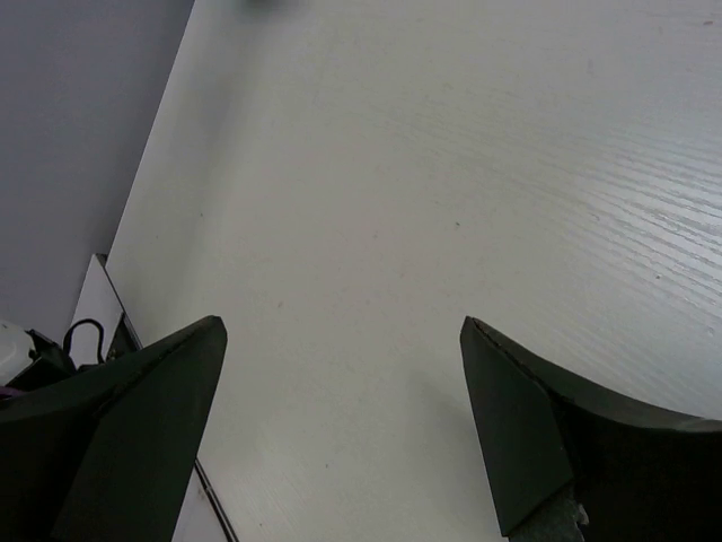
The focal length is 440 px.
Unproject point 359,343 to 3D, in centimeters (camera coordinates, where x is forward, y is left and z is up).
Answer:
(33.3, 0.2, -5.0)

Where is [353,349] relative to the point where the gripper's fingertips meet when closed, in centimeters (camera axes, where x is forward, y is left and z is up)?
(18.7, 0.0, -3.8)

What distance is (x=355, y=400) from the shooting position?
328 mm

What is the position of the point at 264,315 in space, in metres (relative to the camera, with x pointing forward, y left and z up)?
(0.419, 0.092, -0.036)

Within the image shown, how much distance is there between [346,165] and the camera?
370mm

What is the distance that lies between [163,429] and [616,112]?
10.07 inches

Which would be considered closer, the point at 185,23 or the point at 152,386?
the point at 152,386

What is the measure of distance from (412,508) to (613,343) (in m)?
0.162

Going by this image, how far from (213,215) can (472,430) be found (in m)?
0.381

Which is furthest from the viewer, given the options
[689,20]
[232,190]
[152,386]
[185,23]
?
[185,23]

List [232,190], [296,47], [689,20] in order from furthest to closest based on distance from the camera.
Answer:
[232,190] → [296,47] → [689,20]

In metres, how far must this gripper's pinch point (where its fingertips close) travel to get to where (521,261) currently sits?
0.149

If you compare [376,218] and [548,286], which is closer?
[548,286]

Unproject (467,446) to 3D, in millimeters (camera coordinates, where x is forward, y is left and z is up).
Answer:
(264, -64, -101)

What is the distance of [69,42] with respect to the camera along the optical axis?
613 millimetres

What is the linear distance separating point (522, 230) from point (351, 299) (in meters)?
0.141

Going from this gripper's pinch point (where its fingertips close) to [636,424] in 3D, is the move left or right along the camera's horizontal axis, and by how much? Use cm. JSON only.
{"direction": "right", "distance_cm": 4.5}

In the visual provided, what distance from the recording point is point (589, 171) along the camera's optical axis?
23.8cm

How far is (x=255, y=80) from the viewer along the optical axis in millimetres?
488

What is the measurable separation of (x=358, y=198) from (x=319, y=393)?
15.9cm

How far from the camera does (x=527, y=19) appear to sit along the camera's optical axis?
27.5 centimetres

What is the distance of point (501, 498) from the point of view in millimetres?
110

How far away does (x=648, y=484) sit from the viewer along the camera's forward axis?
0.056 metres

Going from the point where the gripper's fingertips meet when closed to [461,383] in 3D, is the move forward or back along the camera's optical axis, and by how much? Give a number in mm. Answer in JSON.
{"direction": "forward", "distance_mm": 123}

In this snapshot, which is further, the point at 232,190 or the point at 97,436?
the point at 232,190

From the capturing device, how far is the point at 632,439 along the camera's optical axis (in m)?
0.057

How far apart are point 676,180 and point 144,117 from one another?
74.4 centimetres
